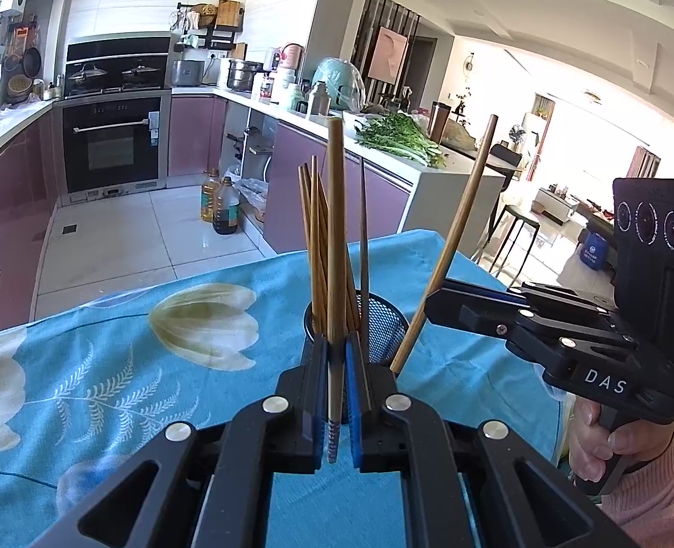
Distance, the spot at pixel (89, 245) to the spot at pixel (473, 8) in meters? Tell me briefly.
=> About 4.39 meters.
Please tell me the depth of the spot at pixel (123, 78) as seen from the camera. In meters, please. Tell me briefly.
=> 1.53 meters or so.
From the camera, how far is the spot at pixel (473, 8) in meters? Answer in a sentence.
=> It's 2.47 meters away.
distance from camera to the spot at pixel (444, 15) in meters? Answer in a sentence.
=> The camera is 3.07 meters from the spot at pixel (444, 15).
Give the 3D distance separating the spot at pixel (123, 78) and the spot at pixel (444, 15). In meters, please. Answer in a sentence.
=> I'd say 4.01 meters.
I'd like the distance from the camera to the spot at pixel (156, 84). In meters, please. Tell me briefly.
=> About 1.73 meters from the camera.
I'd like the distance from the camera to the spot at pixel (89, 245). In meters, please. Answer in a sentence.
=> I'd estimate 1.39 meters.
